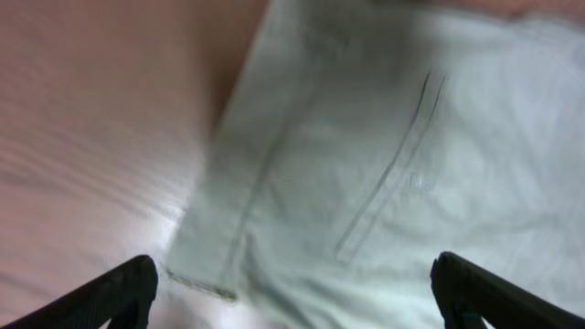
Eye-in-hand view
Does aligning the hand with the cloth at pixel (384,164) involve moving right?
yes
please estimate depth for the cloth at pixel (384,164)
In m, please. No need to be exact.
0.20
